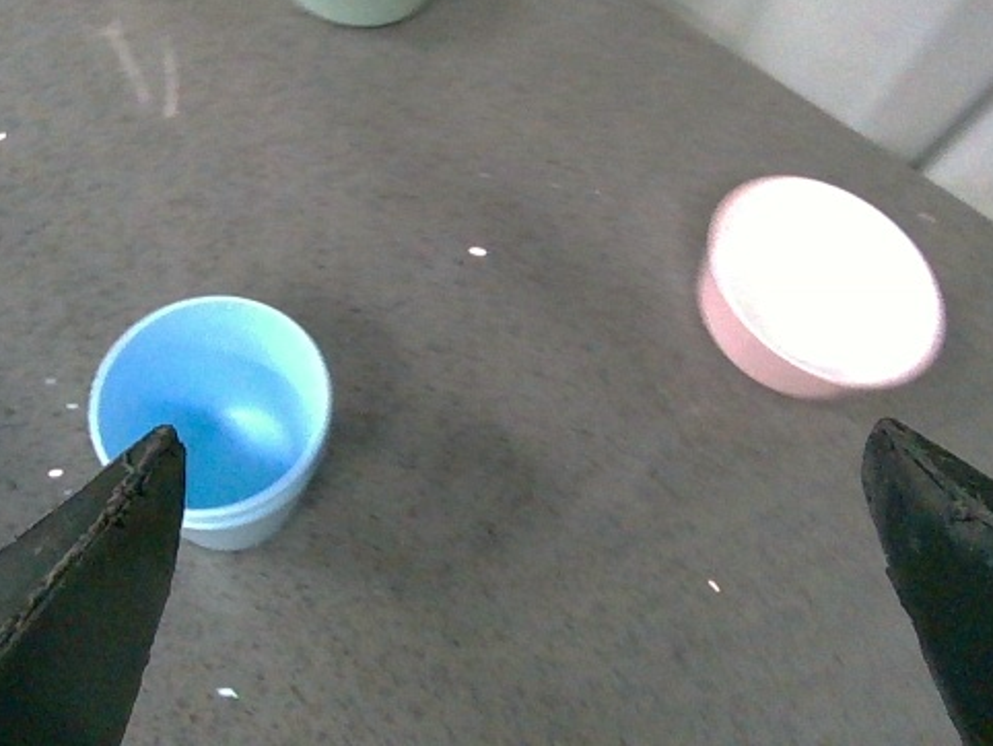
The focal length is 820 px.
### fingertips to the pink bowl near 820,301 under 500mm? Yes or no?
Yes.

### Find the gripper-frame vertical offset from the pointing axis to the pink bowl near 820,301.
178mm down.

